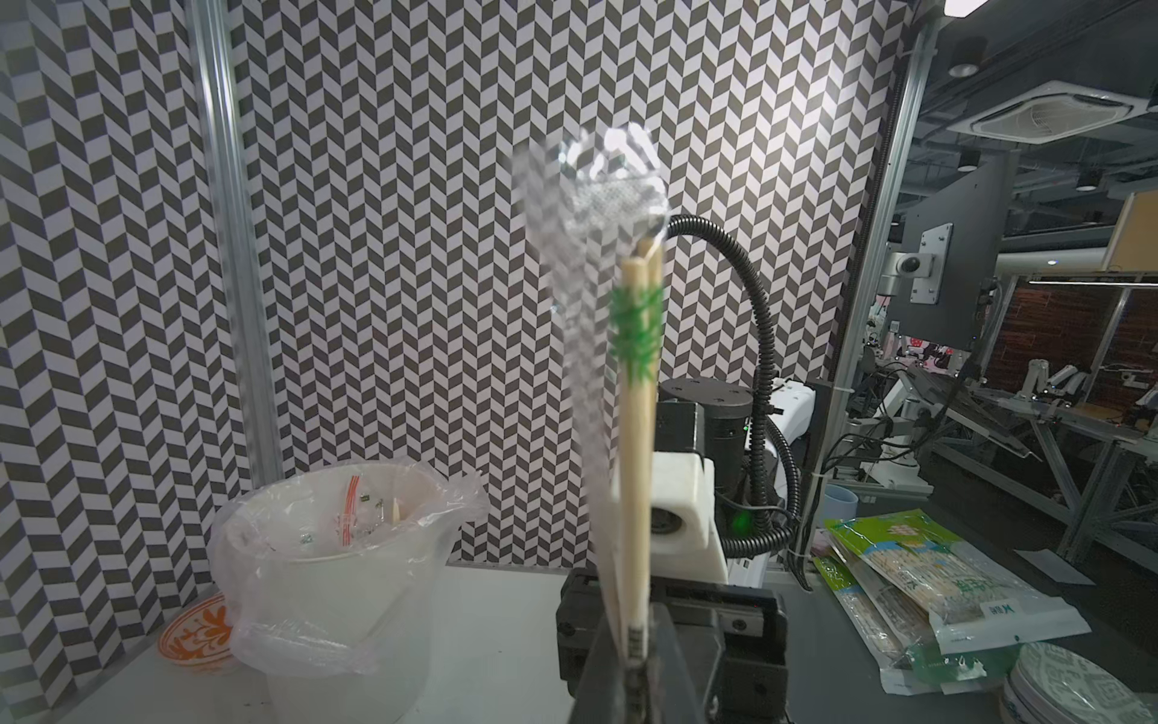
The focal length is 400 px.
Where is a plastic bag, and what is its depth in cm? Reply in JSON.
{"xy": [323, 579], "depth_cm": 35.9}
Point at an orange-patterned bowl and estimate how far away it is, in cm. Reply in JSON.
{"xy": [195, 639], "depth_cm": 48.0}
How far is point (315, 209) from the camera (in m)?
0.599
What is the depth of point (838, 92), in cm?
61.7
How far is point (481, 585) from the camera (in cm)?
66.9
